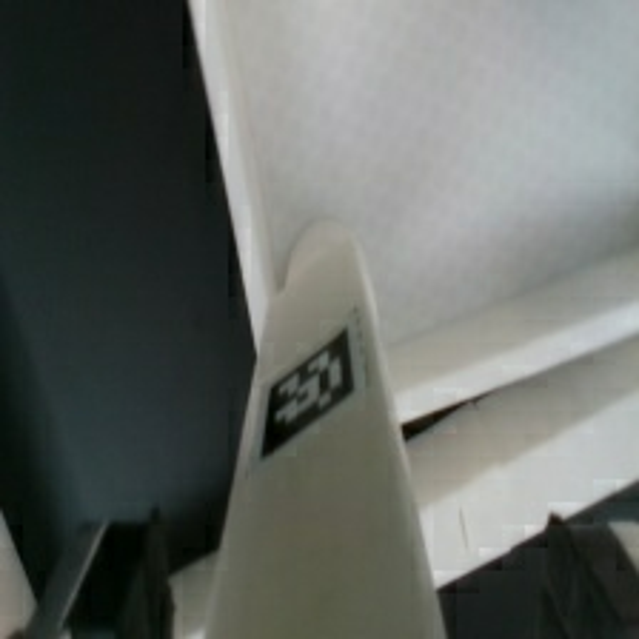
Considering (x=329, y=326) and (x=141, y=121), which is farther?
(x=141, y=121)

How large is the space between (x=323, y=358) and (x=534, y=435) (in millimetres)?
103

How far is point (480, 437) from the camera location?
178 millimetres

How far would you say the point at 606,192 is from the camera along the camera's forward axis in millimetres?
176

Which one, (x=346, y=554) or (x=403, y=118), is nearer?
(x=346, y=554)

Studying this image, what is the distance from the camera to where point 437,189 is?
17.6 centimetres

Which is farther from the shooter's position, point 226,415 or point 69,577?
point 226,415

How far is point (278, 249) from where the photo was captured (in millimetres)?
180

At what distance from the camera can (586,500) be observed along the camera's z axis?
167 millimetres

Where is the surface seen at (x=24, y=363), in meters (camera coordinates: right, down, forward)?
(-0.126, 0.012, 0.190)

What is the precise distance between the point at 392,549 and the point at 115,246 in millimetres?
156

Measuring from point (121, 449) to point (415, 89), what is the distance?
0.491 ft

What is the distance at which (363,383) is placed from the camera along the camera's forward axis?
8.9 centimetres

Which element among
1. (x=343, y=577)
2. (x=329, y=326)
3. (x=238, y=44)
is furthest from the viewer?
(x=238, y=44)

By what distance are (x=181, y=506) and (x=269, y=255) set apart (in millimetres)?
79

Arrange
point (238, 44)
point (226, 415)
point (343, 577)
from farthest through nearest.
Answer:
point (226, 415)
point (238, 44)
point (343, 577)

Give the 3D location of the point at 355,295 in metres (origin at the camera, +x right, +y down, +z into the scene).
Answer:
(0.008, -0.003, 0.110)

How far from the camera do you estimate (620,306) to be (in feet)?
0.550

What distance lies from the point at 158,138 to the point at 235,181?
4.3 cm

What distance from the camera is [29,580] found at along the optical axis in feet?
0.682

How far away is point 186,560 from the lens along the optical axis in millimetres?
208

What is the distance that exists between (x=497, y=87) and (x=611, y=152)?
4.8 centimetres

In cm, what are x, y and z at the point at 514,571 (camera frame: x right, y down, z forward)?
(8.8, 6.7, 21.0)
